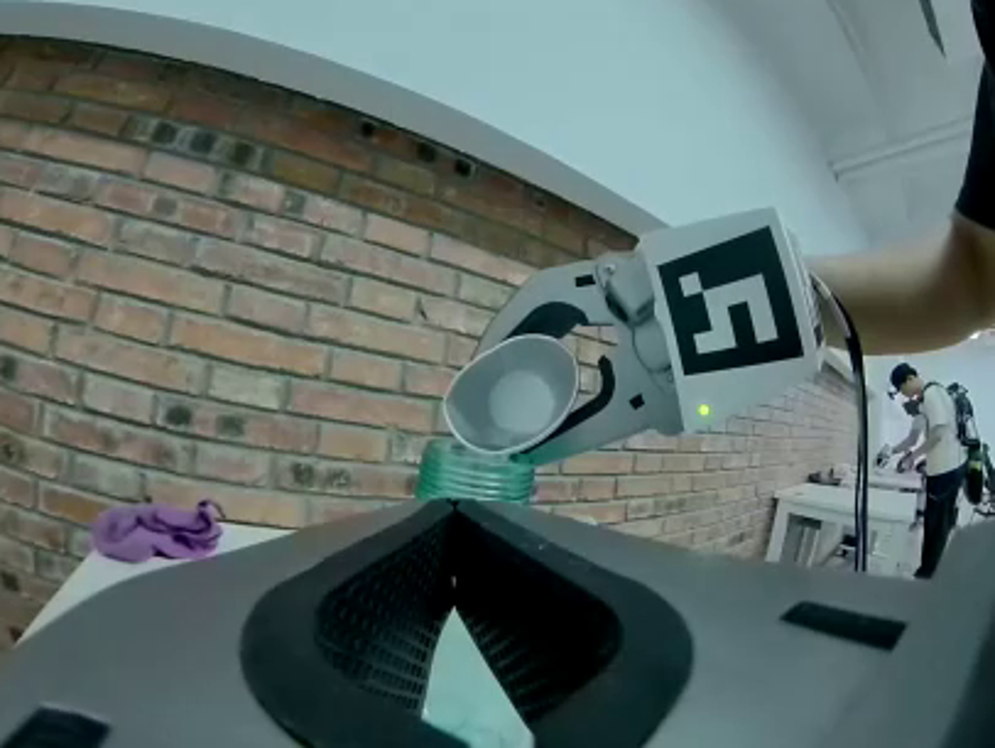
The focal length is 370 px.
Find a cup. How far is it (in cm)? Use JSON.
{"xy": [513, 393], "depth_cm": 22.6}
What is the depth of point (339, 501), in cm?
53.8
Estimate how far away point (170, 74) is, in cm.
47.1
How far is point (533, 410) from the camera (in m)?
0.22
